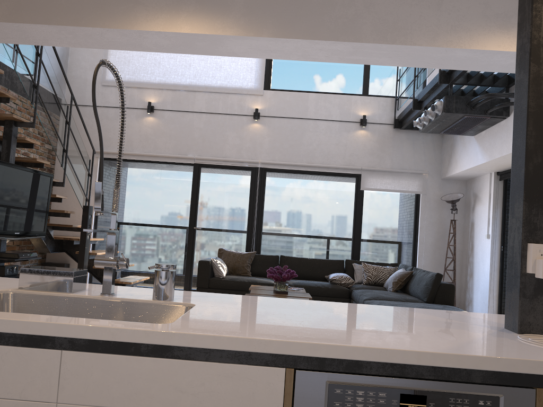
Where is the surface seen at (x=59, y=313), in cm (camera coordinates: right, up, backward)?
(-76, -37, -168)

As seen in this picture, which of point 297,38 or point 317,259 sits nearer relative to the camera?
point 297,38

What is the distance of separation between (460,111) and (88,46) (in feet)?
12.7

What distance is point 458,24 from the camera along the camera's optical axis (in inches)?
116

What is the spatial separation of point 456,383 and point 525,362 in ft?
0.58

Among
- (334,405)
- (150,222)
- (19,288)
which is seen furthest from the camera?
(150,222)

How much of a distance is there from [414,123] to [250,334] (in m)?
5.40

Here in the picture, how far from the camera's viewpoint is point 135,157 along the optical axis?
7557 millimetres

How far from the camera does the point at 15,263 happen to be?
6.67 m

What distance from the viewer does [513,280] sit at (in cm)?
158

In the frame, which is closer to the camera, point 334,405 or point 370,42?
point 334,405

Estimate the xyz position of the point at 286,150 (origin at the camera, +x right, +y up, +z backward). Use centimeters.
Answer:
(24, 96, -751)

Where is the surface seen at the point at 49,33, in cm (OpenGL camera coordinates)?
(-150, 119, -317)

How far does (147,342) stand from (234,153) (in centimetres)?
646

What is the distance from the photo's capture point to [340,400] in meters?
1.18

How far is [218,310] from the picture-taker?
1.56 m

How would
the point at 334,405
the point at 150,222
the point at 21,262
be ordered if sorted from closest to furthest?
1. the point at 334,405
2. the point at 21,262
3. the point at 150,222

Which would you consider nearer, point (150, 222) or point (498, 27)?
point (498, 27)

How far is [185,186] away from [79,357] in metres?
6.49

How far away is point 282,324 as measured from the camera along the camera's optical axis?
1.40 metres

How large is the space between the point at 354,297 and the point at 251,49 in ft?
11.9

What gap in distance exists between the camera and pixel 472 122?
552 centimetres

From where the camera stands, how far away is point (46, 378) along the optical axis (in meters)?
1.20
